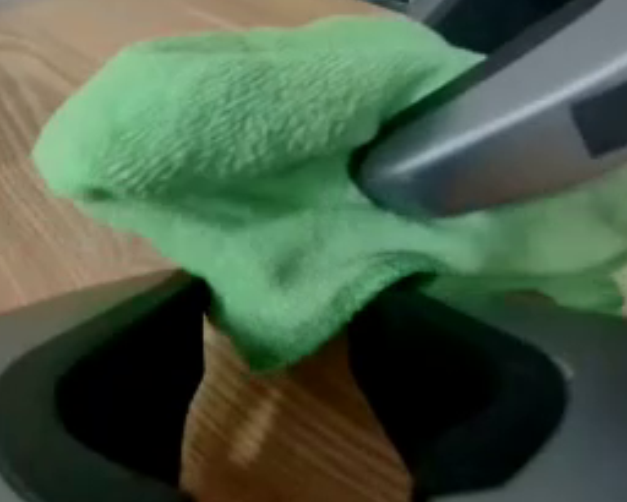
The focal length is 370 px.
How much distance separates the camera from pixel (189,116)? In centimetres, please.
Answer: 6.9
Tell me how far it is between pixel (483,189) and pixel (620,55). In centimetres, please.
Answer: 5.2
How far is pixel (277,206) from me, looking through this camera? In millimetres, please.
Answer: 103
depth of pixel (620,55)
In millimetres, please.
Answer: 69
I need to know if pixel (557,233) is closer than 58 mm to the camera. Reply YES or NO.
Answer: NO
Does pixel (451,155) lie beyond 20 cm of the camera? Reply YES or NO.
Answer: NO
